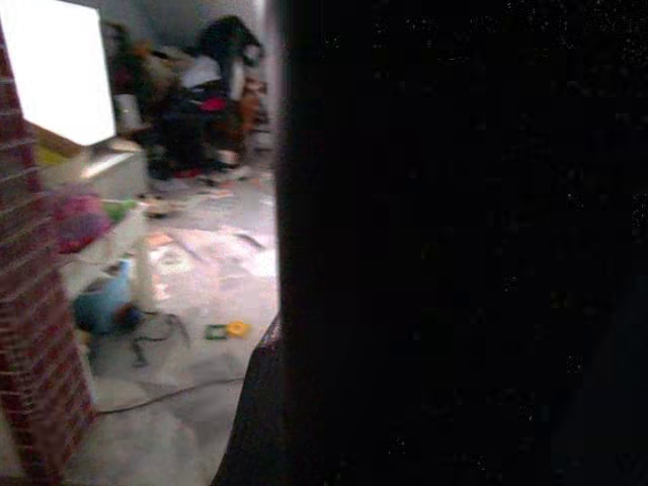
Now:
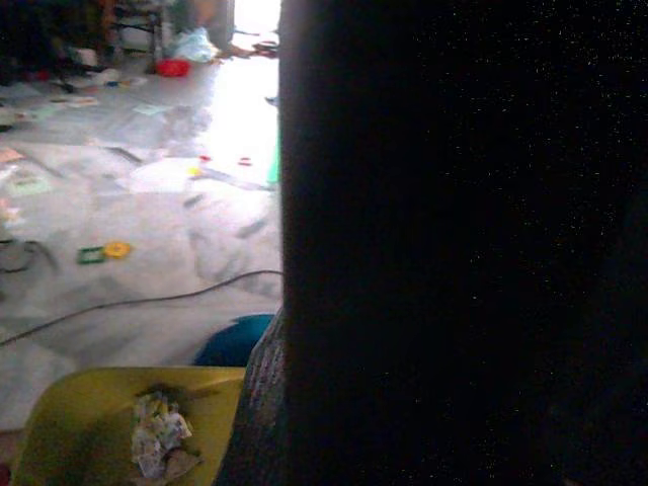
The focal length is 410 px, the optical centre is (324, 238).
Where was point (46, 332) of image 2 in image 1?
[175, 400]
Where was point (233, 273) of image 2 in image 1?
hidden
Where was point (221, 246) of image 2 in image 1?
hidden
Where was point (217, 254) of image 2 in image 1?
hidden
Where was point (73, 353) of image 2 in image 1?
[195, 424]
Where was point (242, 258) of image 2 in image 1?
hidden
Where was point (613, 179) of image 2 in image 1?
out of view
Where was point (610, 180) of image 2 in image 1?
out of view
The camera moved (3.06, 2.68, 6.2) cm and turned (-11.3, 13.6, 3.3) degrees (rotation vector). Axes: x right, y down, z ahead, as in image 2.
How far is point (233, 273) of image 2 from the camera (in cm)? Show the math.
Same point in image 1: hidden, so can't triangulate
Estimated depth ≈ 118.5 cm
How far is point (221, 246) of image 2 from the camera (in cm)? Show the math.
Same point in image 1: hidden, so can't triangulate
Estimated depth ≈ 127.6 cm
